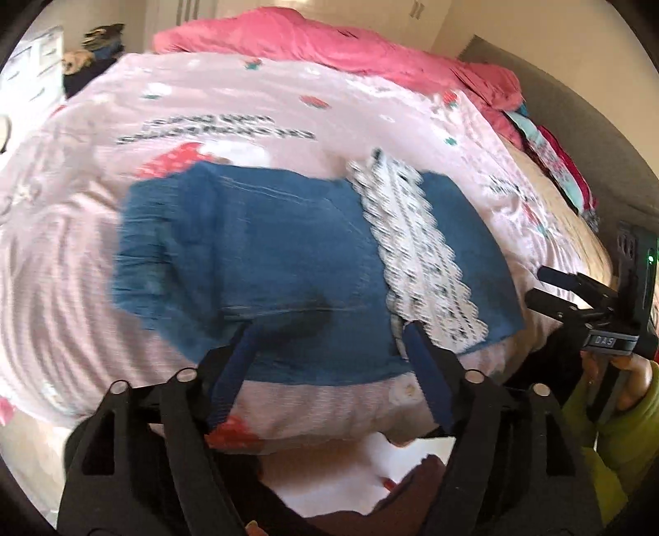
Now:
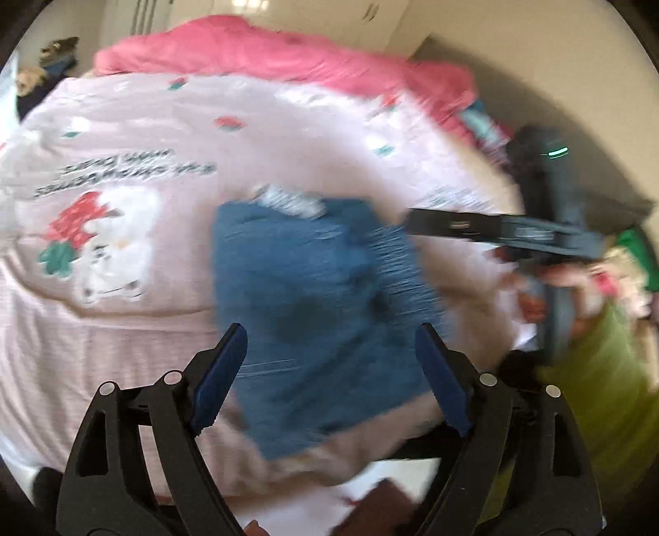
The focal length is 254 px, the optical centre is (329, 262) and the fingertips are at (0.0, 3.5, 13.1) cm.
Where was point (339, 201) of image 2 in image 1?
[429, 174]
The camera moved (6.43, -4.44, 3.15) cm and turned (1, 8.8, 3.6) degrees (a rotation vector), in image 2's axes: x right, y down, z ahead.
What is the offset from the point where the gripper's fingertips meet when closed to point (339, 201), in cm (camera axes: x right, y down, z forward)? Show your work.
Match in image 1: (429, 174)
Lens distortion: too large to triangulate
Estimated depth: about 27.3 cm
Right of the camera = (x - centre x) * depth / focal length = (339 - 329) * 27.3 / 254 = 1.1 cm
Down from the camera = (y - centre y) * depth / focal length = (201 - 262) * 27.3 / 254 = -6.6 cm
Offset = (right, down, depth) - fingertips = (1.1, -6.6, 27.3) - (0.0, 3.5, 13.1) = (1.1, -10.1, 14.2) cm
Between the fingers? no
